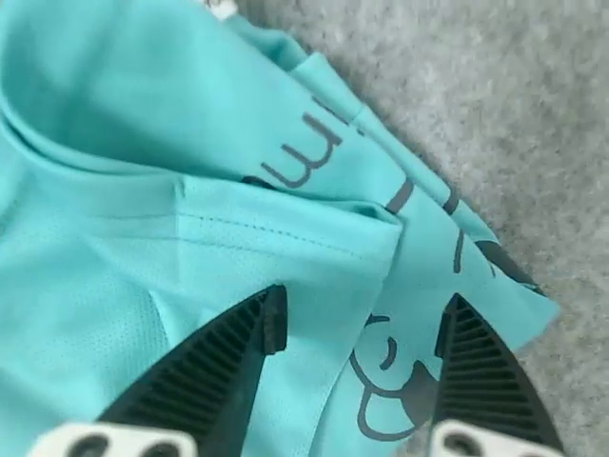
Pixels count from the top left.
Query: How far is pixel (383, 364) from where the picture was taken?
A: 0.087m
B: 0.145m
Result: B: 0.145m
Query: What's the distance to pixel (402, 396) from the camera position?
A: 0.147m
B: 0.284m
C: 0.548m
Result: A: 0.147m
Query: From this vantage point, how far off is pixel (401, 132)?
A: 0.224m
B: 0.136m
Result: B: 0.136m
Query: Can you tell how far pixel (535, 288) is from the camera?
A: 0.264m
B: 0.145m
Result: B: 0.145m
